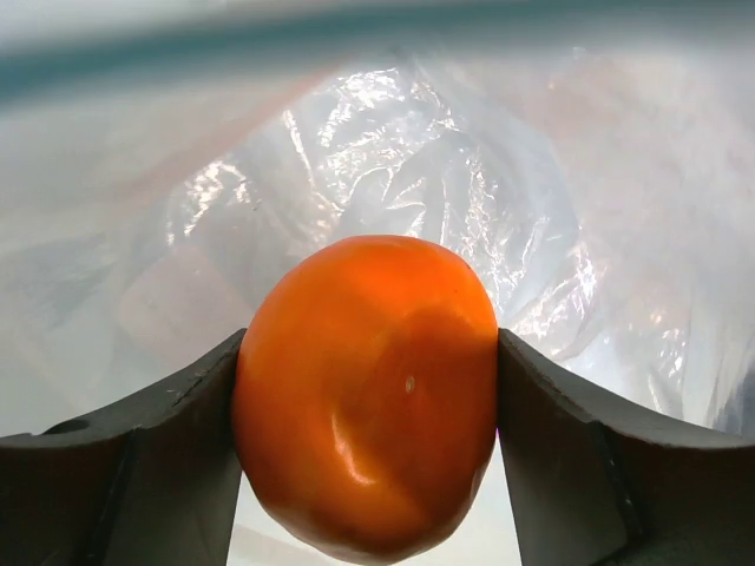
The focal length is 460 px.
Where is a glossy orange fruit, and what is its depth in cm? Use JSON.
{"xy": [366, 392], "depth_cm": 10.0}
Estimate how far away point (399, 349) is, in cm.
10.4
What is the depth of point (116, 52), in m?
0.168
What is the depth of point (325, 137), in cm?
19.6
